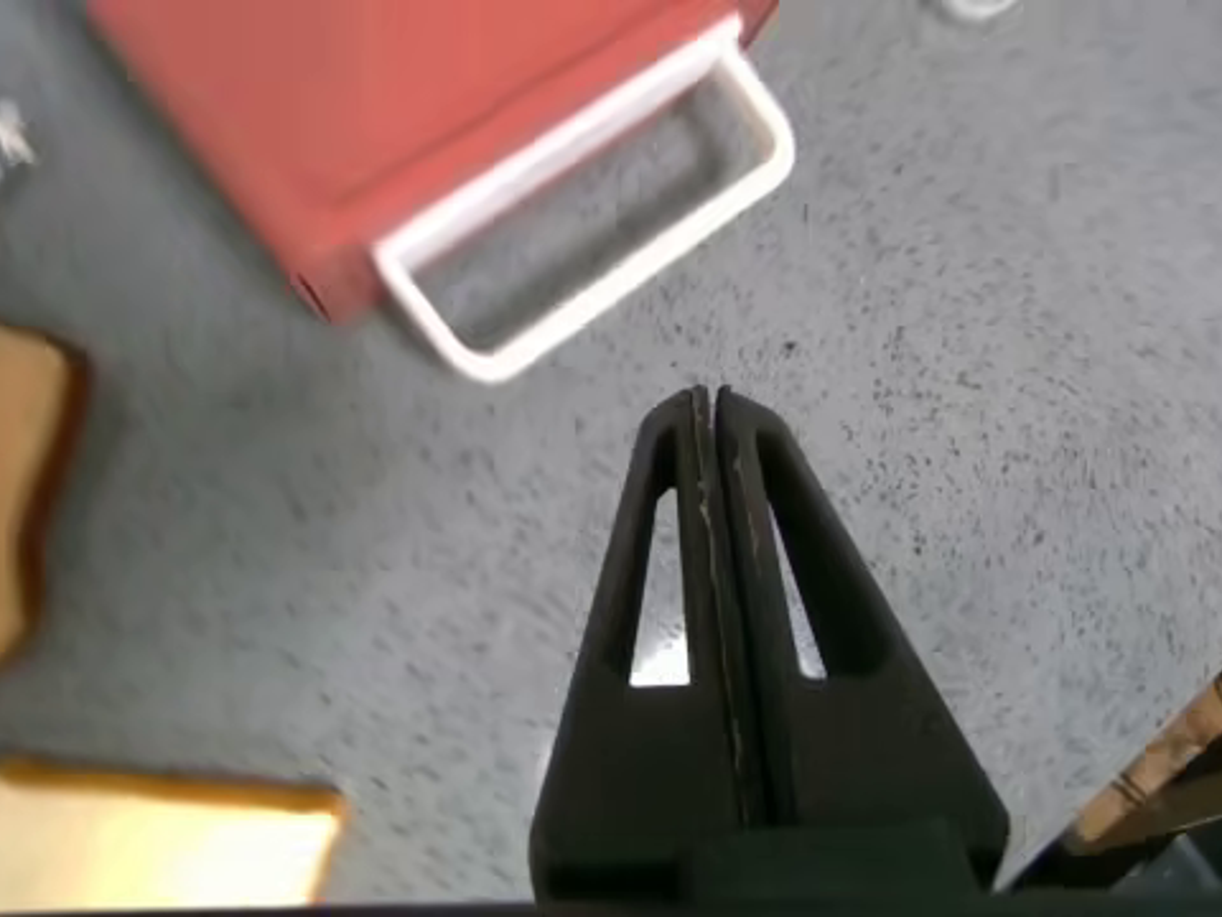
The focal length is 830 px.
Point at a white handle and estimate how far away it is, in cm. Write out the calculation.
Pixel: (711, 59)
Edge pixels: (419, 326), (771, 92)
Span in pixels = √((771 - 419)² + (326 - 92)²) = 423 px
Physical span ≈ 14.9 cm
Depth = focal length × physical span / span in pixels = 830 × 14.9 / 423 = 29.2 cm
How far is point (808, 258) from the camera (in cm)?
34.1
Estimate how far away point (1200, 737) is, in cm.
46.7
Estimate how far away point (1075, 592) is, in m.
0.361
